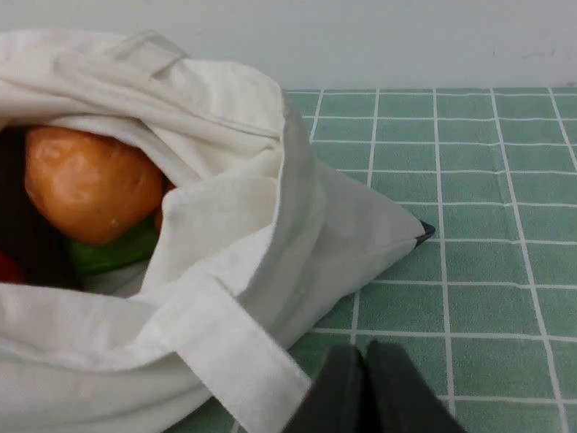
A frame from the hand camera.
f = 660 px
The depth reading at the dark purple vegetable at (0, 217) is 28.9 cm.
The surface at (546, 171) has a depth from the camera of 45.5 cm.
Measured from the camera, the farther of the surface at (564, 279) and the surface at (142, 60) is the surface at (564, 279).
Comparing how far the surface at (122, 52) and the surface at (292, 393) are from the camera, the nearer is the surface at (292, 393).
